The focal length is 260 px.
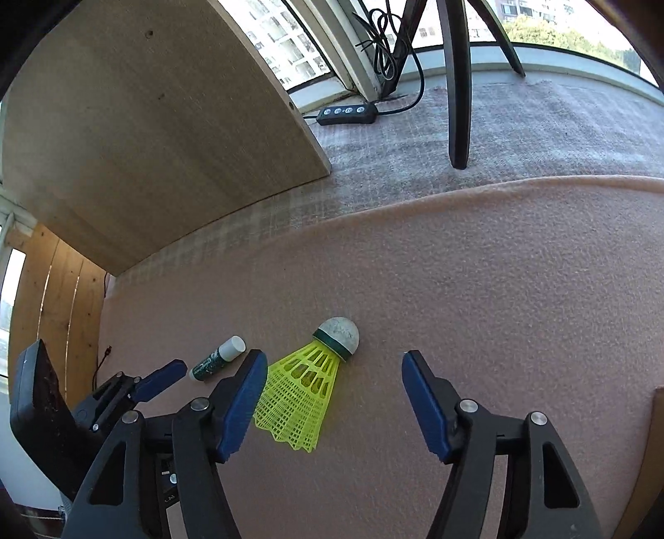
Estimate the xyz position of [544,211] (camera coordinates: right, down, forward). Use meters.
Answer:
(0.146, -0.053, 0.126)

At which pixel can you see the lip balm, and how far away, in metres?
(217, 362), 0.196 metres

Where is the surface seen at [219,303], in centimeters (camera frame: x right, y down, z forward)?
(-11.1, 1.5, 23.3)

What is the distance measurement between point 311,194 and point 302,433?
19.0cm

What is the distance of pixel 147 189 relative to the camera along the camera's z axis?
22.1 centimetres

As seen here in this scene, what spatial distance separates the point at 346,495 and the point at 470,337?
5.29 inches

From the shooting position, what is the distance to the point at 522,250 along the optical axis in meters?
0.130

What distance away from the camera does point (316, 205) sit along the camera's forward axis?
214 mm

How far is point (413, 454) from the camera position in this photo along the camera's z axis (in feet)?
0.415

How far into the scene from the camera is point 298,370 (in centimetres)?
13.5

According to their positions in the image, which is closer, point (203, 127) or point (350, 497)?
point (350, 497)

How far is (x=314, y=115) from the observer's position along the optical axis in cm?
25.1

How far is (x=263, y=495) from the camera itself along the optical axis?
0.157 metres

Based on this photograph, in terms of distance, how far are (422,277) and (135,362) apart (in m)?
0.405

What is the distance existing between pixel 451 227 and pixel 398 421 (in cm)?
12.9

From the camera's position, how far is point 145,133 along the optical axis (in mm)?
158

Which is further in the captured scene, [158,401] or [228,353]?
[158,401]

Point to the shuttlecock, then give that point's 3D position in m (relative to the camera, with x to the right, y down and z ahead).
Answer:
(305, 387), at (-0.015, 0.054, 0.131)

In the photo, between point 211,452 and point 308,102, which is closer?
point 211,452
